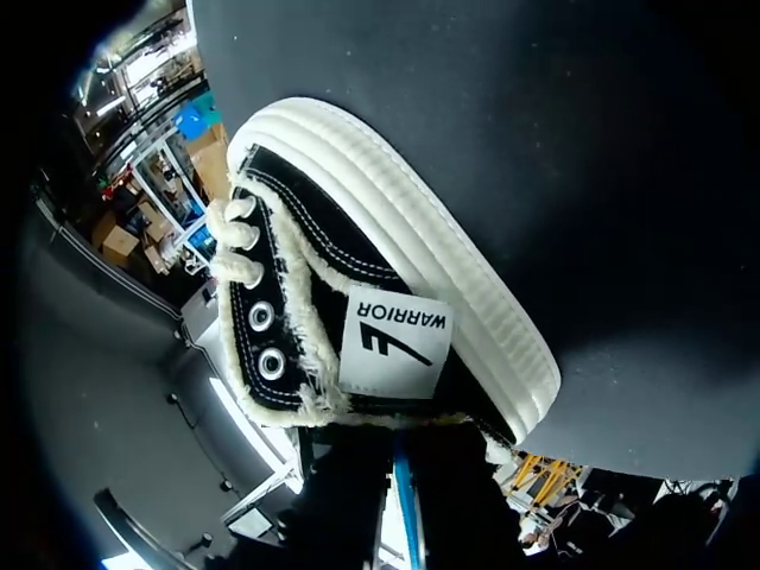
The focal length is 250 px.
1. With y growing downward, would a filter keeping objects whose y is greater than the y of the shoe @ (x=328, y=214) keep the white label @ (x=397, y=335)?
yes
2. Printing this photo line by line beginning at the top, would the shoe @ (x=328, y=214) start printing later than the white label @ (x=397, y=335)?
no
